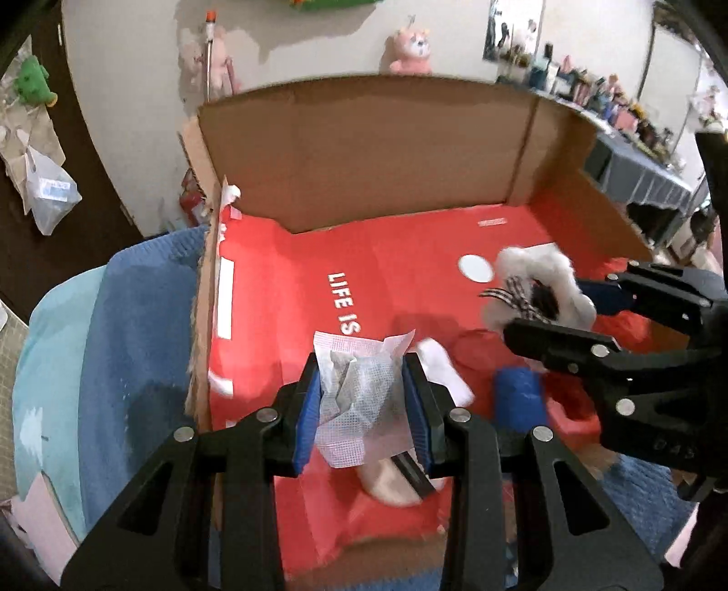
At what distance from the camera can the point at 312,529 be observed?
0.361 feet

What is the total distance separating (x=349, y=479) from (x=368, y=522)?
1.18 inches

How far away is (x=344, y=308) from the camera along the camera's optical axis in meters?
0.206

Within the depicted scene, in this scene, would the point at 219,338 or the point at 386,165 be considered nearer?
the point at 219,338

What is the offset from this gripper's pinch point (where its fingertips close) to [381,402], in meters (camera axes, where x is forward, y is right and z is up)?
(-0.023, 0.008, -0.011)

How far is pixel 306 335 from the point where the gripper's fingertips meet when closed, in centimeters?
7.0

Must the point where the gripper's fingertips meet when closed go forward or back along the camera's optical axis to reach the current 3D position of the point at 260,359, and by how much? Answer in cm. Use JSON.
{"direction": "forward", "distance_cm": 2.7}

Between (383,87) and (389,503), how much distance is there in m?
0.263

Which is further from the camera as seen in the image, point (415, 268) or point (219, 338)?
point (415, 268)

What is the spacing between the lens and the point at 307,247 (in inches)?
9.43

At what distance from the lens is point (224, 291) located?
6.54 inches

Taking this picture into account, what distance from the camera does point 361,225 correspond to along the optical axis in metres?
0.254

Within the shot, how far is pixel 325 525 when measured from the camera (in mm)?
114

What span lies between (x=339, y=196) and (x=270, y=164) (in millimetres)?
66

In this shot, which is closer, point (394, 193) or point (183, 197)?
point (394, 193)

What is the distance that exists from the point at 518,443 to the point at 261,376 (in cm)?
13.7

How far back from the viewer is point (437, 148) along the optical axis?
0.209 m

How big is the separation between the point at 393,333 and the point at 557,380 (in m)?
0.133

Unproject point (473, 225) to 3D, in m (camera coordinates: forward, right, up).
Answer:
(0.260, 0.112, 0.065)

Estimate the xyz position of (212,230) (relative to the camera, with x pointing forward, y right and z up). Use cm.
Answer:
(16.0, -9.6, 3.8)

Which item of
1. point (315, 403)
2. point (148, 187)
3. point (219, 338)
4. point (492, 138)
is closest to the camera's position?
point (315, 403)

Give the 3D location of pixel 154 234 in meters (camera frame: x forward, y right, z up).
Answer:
(1.213, -1.137, 0.308)

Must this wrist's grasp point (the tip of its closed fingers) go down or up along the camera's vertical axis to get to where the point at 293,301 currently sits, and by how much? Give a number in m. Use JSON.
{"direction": "up", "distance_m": 0.027}

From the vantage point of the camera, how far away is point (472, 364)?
177 mm

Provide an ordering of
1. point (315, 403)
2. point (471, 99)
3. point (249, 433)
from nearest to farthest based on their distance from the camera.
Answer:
1. point (249, 433)
2. point (315, 403)
3. point (471, 99)

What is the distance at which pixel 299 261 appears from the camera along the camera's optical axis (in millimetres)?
228

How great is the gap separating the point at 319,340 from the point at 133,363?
183mm
